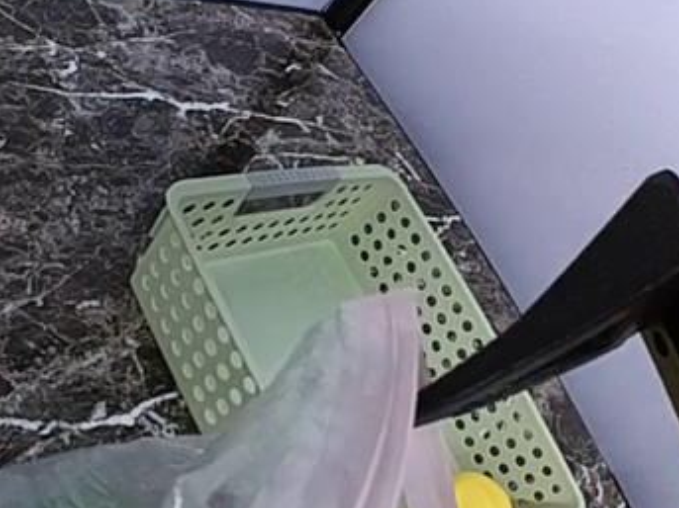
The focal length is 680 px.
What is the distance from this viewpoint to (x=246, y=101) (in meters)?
0.59

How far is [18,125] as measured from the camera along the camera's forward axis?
421mm

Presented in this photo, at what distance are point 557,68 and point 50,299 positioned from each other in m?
0.56

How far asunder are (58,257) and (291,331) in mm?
167

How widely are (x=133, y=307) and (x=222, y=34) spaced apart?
13.26 inches

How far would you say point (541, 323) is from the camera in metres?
0.13

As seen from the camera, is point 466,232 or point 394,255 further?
point 466,232

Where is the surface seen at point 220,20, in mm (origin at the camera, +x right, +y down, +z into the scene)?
(-115, -235, 648)

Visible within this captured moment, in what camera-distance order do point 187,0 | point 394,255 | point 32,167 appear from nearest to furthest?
point 32,167 → point 394,255 → point 187,0

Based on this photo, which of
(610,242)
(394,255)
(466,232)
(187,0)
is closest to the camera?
(610,242)

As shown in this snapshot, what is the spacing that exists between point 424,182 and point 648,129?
0.24 m

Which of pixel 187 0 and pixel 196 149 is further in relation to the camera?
pixel 187 0

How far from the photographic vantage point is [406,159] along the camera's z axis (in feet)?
2.33

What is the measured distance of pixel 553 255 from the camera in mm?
725

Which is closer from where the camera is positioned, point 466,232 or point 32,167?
point 32,167

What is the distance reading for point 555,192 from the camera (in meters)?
0.71

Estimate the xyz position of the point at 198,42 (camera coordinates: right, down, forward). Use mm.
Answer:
(-127, -198, 601)

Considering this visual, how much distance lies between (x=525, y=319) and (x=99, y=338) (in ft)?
0.98

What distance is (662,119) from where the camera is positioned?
62.5 cm

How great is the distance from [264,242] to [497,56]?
406mm

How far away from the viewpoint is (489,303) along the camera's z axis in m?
0.65

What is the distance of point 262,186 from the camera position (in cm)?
40.7

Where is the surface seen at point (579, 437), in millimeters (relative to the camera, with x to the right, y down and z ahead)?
(238, 177, 626)
